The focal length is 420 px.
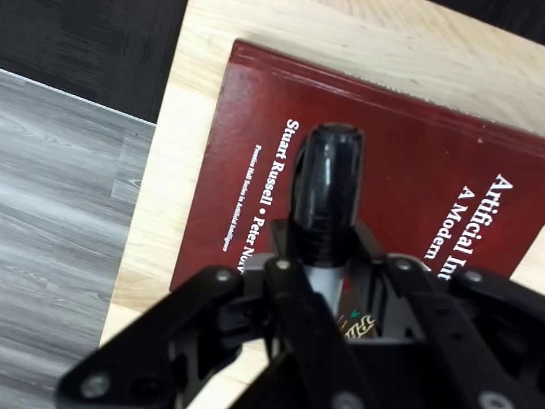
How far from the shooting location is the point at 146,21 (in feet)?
3.569

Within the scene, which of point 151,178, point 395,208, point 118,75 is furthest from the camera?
point 118,75

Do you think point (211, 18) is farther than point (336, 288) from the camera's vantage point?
Yes

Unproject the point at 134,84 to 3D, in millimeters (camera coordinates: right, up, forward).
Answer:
(-389, 337, 1150)

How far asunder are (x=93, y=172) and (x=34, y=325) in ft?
2.247

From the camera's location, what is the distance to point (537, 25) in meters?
1.114

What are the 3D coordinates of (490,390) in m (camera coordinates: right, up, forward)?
(0.038, -0.032, 0.075)

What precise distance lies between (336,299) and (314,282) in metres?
0.014

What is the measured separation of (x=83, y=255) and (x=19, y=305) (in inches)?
13.96

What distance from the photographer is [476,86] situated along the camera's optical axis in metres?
0.305

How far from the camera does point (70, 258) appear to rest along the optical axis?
54.19 inches

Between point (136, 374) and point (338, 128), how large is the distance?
104 mm

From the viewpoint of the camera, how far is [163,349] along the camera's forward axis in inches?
3.52

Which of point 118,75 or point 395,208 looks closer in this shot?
point 395,208

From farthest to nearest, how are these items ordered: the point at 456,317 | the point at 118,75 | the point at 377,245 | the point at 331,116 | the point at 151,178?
the point at 118,75
the point at 151,178
the point at 331,116
the point at 377,245
the point at 456,317

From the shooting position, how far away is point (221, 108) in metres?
0.275

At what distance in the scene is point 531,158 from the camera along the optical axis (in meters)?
0.285

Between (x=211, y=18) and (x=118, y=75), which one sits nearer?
(x=211, y=18)

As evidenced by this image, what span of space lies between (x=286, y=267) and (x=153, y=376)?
0.177ft

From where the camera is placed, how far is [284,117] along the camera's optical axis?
0.905 feet

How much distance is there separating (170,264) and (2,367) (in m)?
1.669

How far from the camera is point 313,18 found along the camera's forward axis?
28.8 cm

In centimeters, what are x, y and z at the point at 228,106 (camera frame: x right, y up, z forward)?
(-2.9, 6.5, 27.4)
